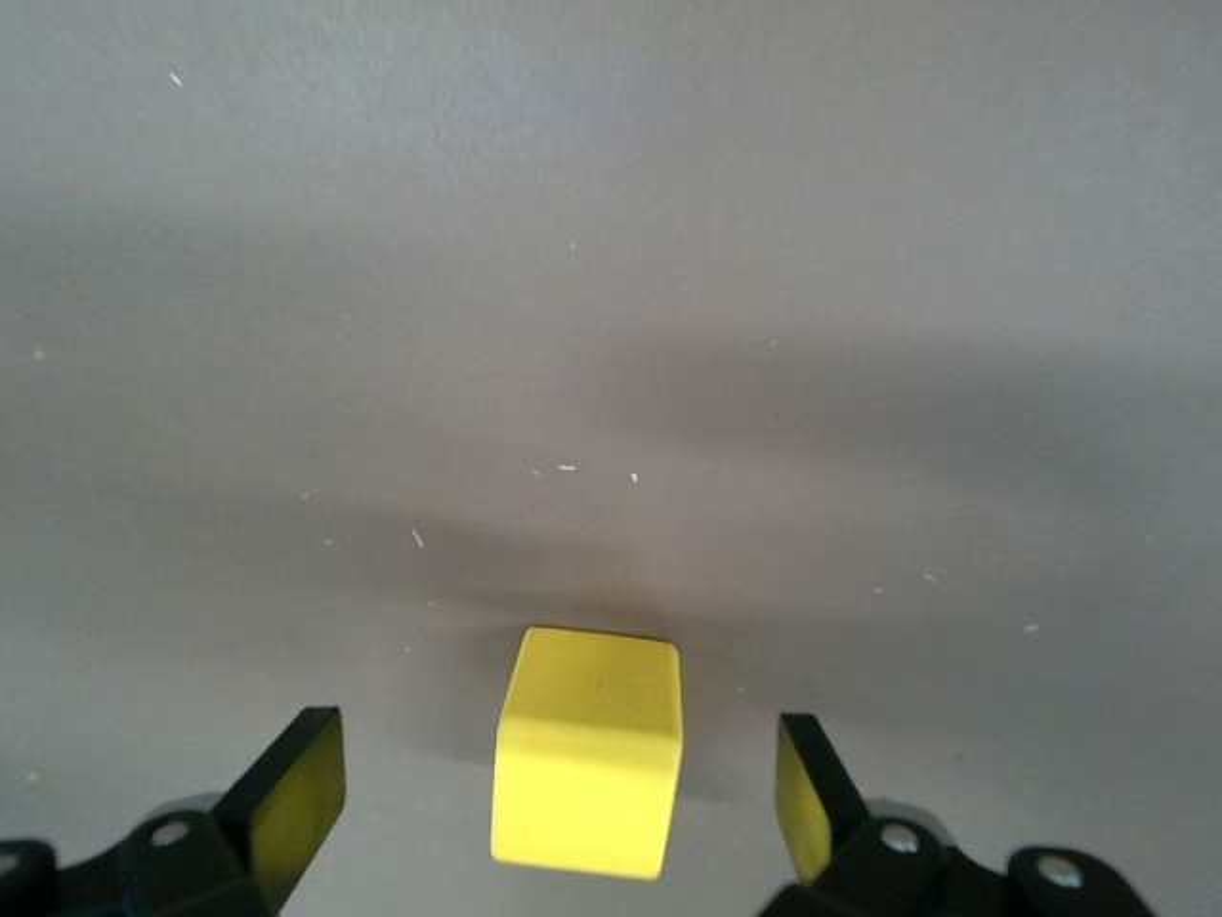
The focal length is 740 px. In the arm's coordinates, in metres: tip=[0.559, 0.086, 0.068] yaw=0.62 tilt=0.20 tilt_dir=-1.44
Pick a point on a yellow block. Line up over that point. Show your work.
Yellow block: pixel (592, 717)
Spot straight below the gripper: (600, 585)
Gap right in the picture ≈ 0.002 m
Gap up in the picture ≈ -0.018 m
Picture right, in the arm's axes = (cos(yaw), sin(yaw)) = (cos(0.62), sin(0.62)) = (0.814, 0.581)
Picture up, in the arm's axes = (-sin(yaw), cos(yaw)) = (-0.581, 0.814)
Move = gap right · picture right + gap up · picture up = 0.002 · (0.814, 0.581) + (-0.018) · (-0.581, 0.814) = (0.012, -0.013) m
Goal = tip + move = (0.559, 0.086) + (0.012, -0.013) = (0.571, 0.073) m
Distance to move = √(0.012² + (-0.013)²) = 0.018 m
Lined up already (within 0.02 m)? 0.018 < 0.02, so yes
